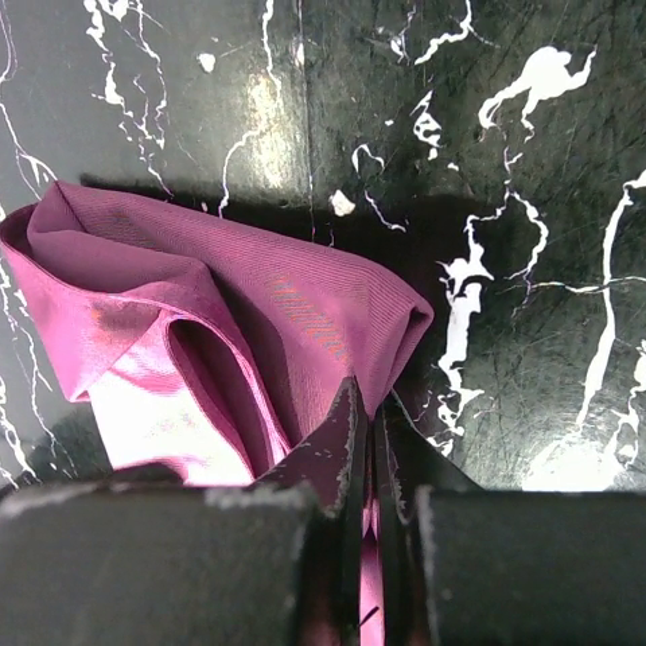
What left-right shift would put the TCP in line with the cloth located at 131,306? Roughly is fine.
7 centimetres left
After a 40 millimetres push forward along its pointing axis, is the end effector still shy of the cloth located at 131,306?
no
